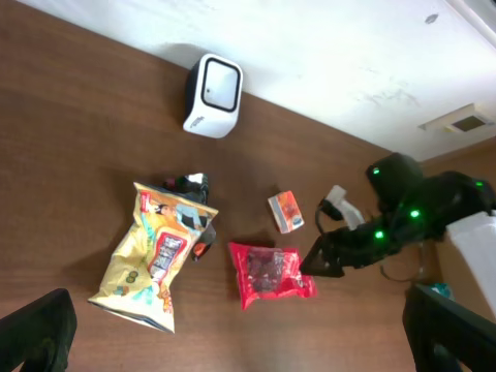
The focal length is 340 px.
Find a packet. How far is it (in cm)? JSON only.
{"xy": [173, 218], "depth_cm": 47.1}
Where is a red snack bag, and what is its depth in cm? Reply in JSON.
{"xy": [269, 278], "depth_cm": 57.4}
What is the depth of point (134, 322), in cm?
46.4
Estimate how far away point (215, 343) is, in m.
0.522
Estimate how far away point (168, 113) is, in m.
0.598
